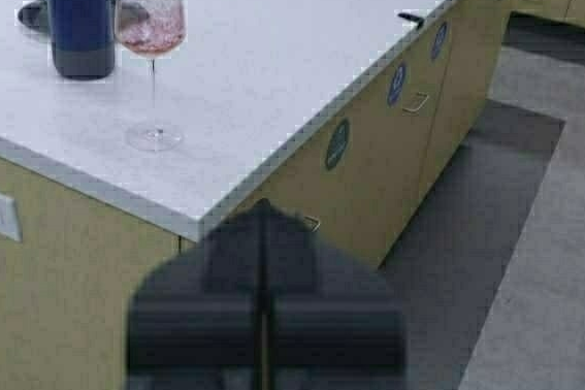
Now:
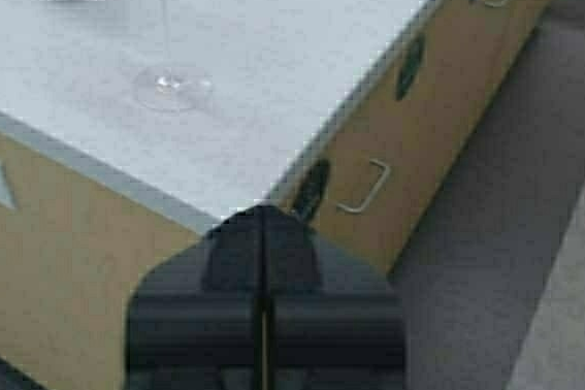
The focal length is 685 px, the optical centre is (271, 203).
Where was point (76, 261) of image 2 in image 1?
[67, 283]
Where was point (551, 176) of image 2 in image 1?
[477, 266]
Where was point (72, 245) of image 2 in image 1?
[66, 267]
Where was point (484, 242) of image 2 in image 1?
[418, 320]
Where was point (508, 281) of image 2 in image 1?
[439, 352]
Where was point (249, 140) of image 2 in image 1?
[208, 169]
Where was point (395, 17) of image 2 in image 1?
[319, 97]
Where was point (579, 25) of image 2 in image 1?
[501, 143]
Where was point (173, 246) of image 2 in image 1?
[149, 253]
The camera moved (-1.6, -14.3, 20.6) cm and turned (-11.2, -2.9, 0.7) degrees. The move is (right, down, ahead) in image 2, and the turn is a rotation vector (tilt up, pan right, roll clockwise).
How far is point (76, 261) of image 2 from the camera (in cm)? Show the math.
In image 1: (67, 283)
Lens distortion: small
Without the rotation = (67, 283) rotated by (11.2, 2.9, -0.7) degrees = (105, 151)
Parallax in y = 151 - 261 = -110 px
Pixels from centre = 151 - 203 = -52 px
Depth = (focal length * move down - pixels from centre * move ahead) / parallax = (685 * (-14.3) - (-52) * 20.6) / (-110) = (-9795.5 - (-1071.2)) / (-110) = -8724.3 / (-110) = 79.3 cm
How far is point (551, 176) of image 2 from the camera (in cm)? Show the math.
In image 1: (477, 266)
Lens distortion: small
Without the rotation = (477, 266) rotated by (11.2, 2.9, -0.7) degrees = (516, 129)
Parallax in y = 129 - 176 = -47 px
Pixels from centre = 129 - 203 = -74 px
Depth = (focal length * move down - pixels from centre * move ahead) / parallax = (685 * (-14.3) - (-74) * 20.6) / (-47) = (-9795.5 - (-1524.4)) / (-47) = -8271.1 / (-47) = 176.0 cm
